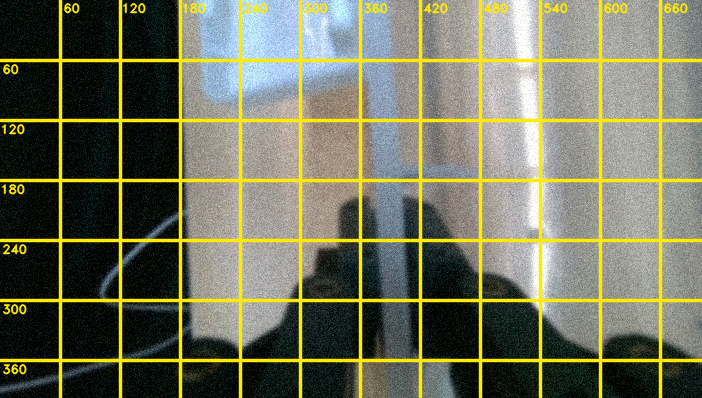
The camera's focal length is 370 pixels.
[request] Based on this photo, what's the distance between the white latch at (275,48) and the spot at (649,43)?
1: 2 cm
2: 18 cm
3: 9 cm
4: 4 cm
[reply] 2
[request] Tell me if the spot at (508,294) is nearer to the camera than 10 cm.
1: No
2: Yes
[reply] 2
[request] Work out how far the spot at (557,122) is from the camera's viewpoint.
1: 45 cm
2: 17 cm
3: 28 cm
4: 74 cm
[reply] 2
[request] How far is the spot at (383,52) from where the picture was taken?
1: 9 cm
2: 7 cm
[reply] 2
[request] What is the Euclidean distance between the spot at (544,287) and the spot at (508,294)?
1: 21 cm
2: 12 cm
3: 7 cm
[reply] 2
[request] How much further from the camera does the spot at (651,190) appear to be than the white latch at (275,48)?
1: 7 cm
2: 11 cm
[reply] 1
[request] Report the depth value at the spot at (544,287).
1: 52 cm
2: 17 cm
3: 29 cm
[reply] 2
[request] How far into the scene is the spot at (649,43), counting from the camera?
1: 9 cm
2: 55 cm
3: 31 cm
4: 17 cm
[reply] 4
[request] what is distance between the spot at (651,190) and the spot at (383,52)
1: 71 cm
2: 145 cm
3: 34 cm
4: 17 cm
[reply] 4
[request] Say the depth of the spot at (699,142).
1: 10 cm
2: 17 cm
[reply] 2
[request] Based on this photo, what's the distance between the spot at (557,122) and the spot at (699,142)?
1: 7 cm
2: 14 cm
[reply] 1
